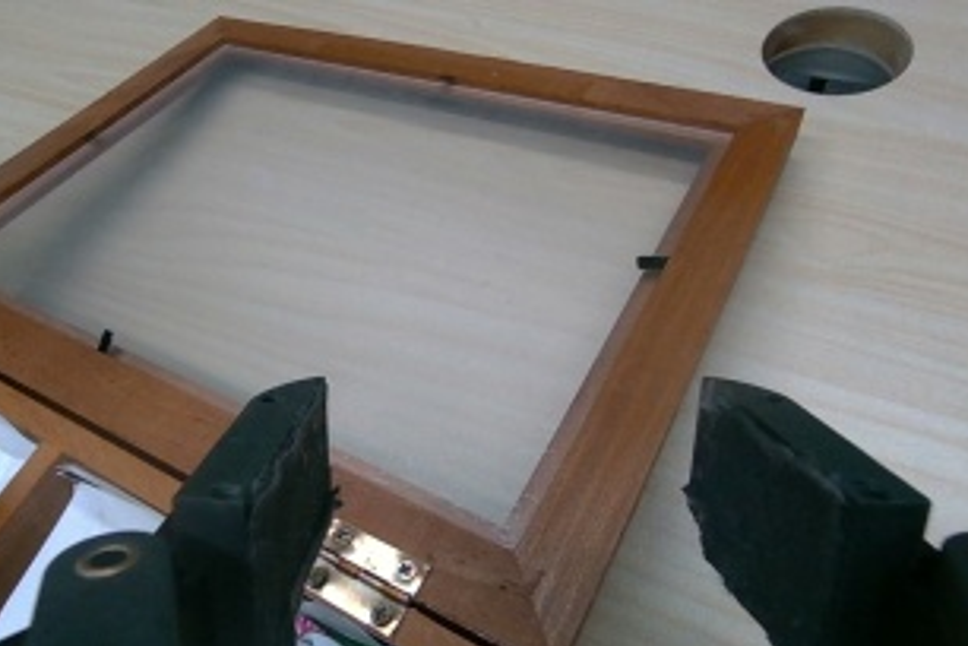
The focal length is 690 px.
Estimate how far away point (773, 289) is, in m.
0.207
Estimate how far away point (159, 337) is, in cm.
24.6
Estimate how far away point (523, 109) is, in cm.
26.3
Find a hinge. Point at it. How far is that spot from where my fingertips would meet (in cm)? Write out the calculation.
Where the fingertips would meet: at (505, 419), depth ≈ 11.2 cm
Hinge: at (365, 577), depth ≈ 13.4 cm
Ahead = object depth - fingertip depth = 13.4 - 11.2 = 2.2 cm
Right of the fingertips ≈ -2.6 cm
Down from the fingertips ≈ 3.2 cm
Straight-line distance = sqrt(ahead^2 + right^2 + down^2) = sqrt(2.2^2 + (-2.6)^2 + 3.2^2) = 4.7 cm
